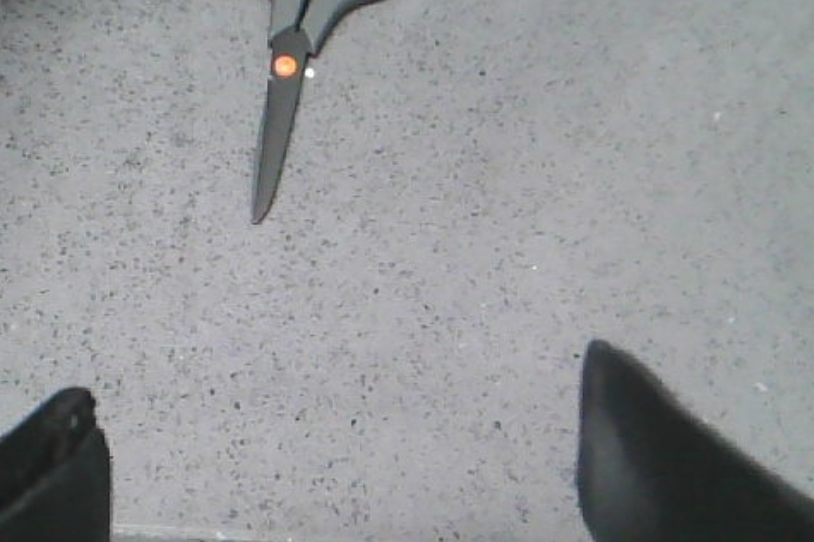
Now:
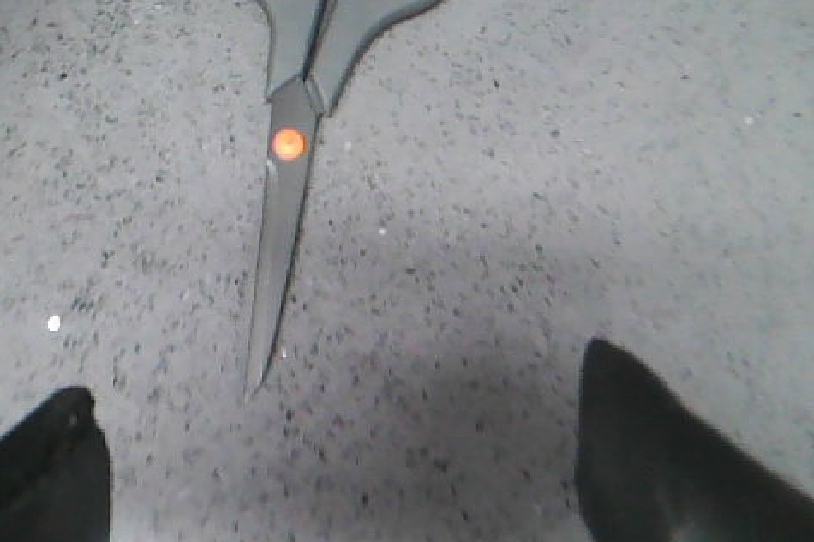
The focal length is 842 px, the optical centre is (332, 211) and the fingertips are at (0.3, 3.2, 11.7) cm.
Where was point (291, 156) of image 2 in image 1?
[287, 73]
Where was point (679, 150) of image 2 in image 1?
[576, 86]
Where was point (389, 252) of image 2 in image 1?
[362, 141]
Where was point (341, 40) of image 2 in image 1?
[323, 7]
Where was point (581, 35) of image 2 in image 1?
[498, 17]
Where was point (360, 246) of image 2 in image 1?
[340, 136]
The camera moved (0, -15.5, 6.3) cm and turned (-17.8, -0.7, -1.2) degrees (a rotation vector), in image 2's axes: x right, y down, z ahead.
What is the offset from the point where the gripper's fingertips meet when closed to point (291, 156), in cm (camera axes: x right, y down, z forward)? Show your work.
Same point in image 1: (287, 73)
Lens distortion: small
With the camera's turn undone = (287, 73) rotated by (17.8, 0.7, 1.2) degrees = (299, -221)
Parallax in y = -221 − 156 = -377 px
Pixels from centre = -221 − 211 = -432 px
Depth = (focal length × move down − pixels from centre × move ahead) ÷ parallax = (842 × (-15.5) − (-432) × 6.3) ÷ (-377) = (-13051 − (-2721.6)) ÷ (-377) = -10329.4 ÷ (-377) = 27.4 cm
Right of the camera = (x − centre x) × depth ÷ focal length = (291 − 332) × 27.4 ÷ 842 = -1.3 cm
Down from the camera = (y − centre y) × depth ÷ focal length = (156 − 211) × 27.4 ÷ 842 = -1.8 cm
From the fingertips = (right, down, depth) − fingertips = (-1.3, -1.8, 27.4) − (0.3, 3.2, 11.7) = (-1.6, -5.0, 15.7) cm
Would closing now pinch that exact spot? no
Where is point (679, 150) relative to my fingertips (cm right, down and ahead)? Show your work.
Same point in image 1: (576, 86)
Lens distortion: small
With the camera's turn undone = (576, 86) rotated by (17.8, 0.7, 1.2) degrees = (619, -199)
Parallax in y = -199 − 150 = -349 px
Pixels from centre = -199 − 211 = -410 px
Depth = (focal length × move down − pixels from centre × move ahead) ÷ parallax = (842 × (-15.5) − (-410) × 6.3) ÷ (-349) = (-13051 − (-2583)) ÷ (-349) = -10468 ÷ (-349) = 30.0 cm
Right of the camera = (x − centre x) × depth ÷ focal length = (679 − 332) × 30.0 ÷ 842 = 12.4 cm
Down from the camera = (y − centre y) × depth ÷ focal length = (150 − 211) × 30.0 ÷ 842 = -2.2 cm
From the fingertips = (right, down, depth) − fingertips = (12.4, -2.2, 30.0) − (0.3, 3.2, 11.7) = (12.1, -5.4, 18.3) cm
Would closing now pinch that exact spot? no
